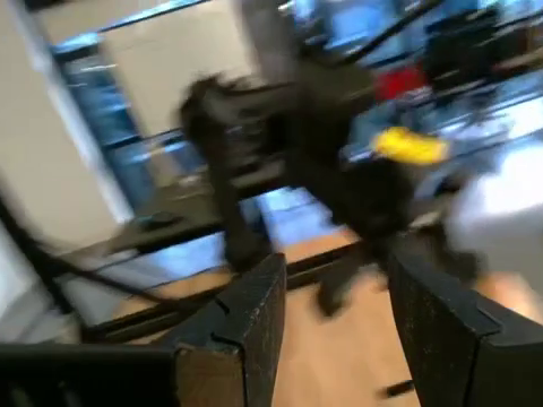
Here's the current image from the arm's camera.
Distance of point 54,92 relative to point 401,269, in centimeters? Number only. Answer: 380
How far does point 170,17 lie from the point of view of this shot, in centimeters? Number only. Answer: 307
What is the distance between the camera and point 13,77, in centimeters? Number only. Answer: 319
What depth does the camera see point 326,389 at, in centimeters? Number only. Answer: 54
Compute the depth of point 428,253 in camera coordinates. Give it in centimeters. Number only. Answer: 27
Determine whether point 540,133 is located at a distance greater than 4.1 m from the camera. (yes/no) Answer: No.
